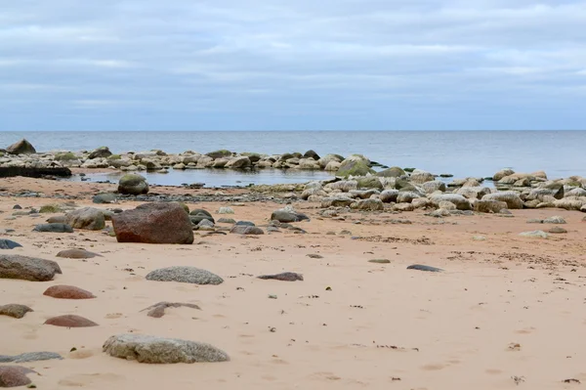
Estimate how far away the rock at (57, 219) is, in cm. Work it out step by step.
Edges: (46, 220), (65, 220)
Real span ≈ 34.2 cm
Span in the image = 65 − 46 = 19 px
Focal length ≈ 740 px
Depth = focal length × real span / span in the image = 740 × 34.2 / 19 = 1332.0 cm
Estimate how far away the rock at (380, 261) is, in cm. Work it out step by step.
Edges: (368, 261), (390, 261)
Real span ≈ 30.7 cm
Span in the image = 390 − 368 = 22 px
Depth = focal length × real span / span in the image = 740 × 30.7 / 22 = 1032.6 cm
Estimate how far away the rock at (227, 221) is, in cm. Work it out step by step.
Edges: (217, 220), (236, 221)
Real span ≈ 39.0 cm
Span in the image = √((236 − 217)² + (221 − 220)²) = 19 px
Depth = focal length × real span / span in the image = 740 × 39.0 / 19 = 1518.9 cm
